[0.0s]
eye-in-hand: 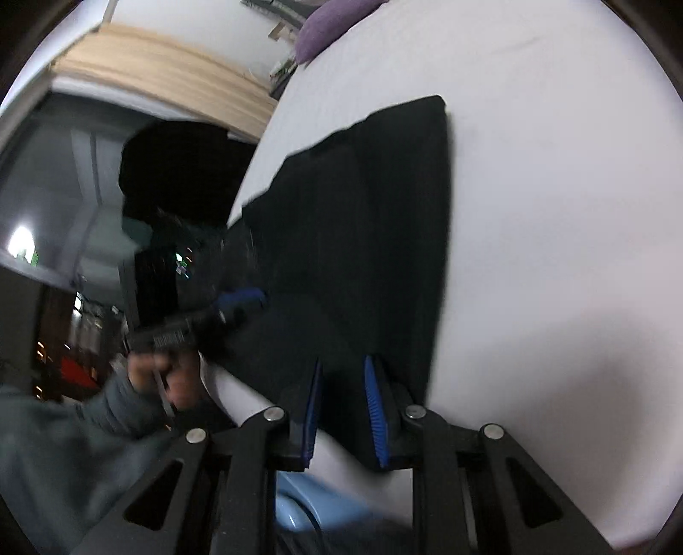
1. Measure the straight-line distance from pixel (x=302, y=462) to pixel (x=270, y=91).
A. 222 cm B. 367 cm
A. 222 cm
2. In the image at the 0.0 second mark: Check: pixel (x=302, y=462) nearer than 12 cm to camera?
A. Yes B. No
A. Yes
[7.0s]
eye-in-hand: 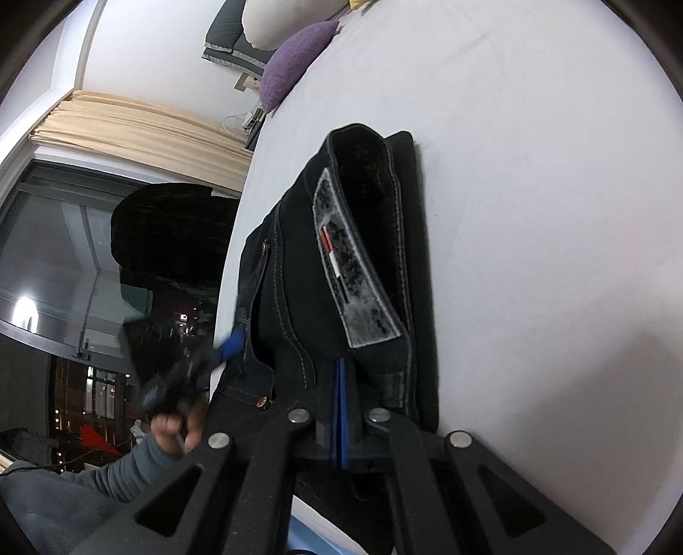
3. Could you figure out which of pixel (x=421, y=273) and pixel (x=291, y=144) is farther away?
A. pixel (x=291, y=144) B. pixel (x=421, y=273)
A. pixel (x=291, y=144)
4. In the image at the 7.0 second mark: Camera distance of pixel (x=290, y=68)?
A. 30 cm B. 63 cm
B. 63 cm
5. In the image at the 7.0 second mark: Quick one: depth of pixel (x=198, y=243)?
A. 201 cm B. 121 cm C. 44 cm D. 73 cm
B. 121 cm
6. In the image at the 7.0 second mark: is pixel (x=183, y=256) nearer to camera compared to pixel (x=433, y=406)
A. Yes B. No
B. No
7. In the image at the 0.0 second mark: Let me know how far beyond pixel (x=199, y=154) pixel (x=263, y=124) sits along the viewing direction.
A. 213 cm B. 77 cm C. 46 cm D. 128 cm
C. 46 cm
